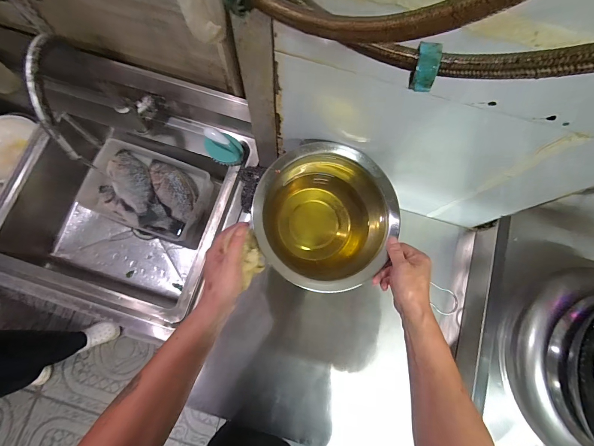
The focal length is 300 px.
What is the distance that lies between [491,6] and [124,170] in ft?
3.246

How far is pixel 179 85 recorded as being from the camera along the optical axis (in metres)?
0.725

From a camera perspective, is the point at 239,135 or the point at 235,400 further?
the point at 239,135

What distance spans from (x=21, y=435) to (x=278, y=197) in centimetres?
163.4

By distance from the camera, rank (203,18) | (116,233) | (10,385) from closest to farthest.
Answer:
(203,18), (116,233), (10,385)

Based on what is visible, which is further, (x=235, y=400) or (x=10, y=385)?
(x=10, y=385)

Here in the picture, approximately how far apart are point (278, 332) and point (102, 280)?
1.926 feet

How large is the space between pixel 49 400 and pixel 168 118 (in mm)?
1404

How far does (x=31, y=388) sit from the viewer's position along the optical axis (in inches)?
50.27

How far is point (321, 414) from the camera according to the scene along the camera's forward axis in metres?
0.657

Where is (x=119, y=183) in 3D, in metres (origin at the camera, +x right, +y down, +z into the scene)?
(-0.541, -0.117, 0.883)

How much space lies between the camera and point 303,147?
1.804 ft

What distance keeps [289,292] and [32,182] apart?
78.5cm

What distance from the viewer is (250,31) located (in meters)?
0.370

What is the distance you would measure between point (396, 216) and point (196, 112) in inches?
22.85

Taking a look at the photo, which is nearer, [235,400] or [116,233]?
[235,400]

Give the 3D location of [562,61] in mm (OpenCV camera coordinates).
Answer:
(127, -77, 146)

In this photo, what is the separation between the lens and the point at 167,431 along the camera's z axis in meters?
0.392

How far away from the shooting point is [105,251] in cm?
92.5

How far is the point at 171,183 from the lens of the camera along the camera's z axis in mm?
919

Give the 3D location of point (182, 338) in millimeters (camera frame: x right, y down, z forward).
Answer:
(-168, 168, 423)

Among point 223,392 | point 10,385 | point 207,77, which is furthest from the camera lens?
point 10,385

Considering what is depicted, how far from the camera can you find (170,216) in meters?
0.915
